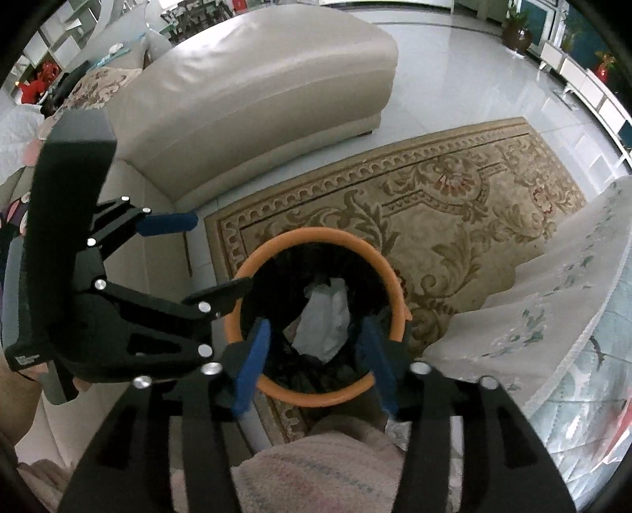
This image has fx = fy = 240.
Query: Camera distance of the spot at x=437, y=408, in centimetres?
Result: 5.5 cm
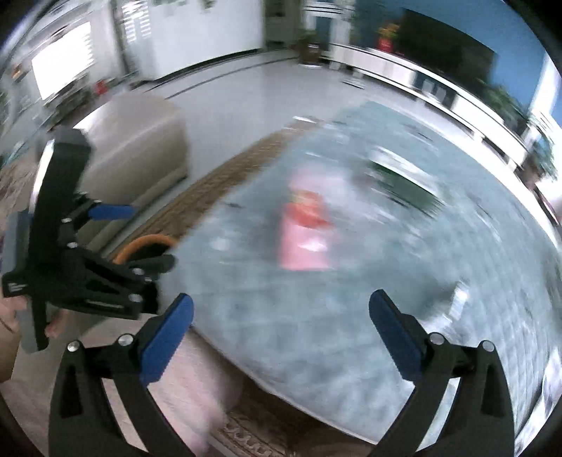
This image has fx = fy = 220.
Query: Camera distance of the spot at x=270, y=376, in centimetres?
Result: 17.1 cm
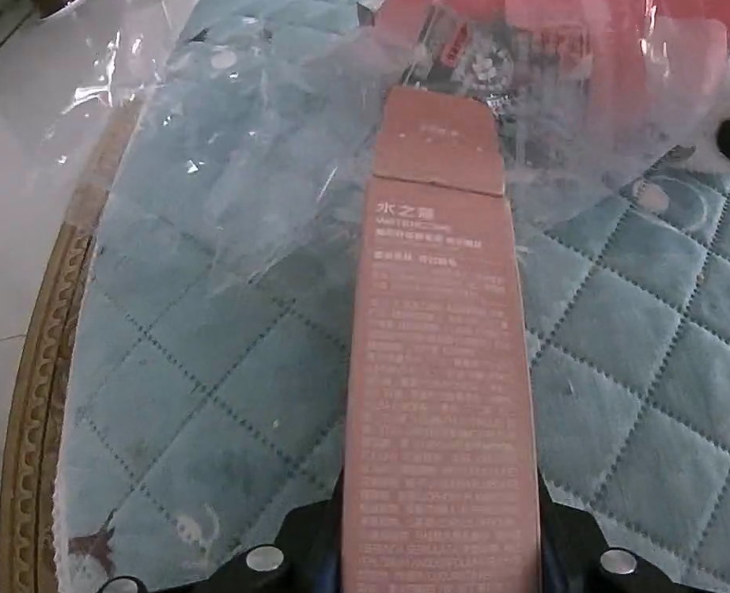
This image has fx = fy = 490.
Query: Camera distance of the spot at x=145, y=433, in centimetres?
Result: 14.3 cm
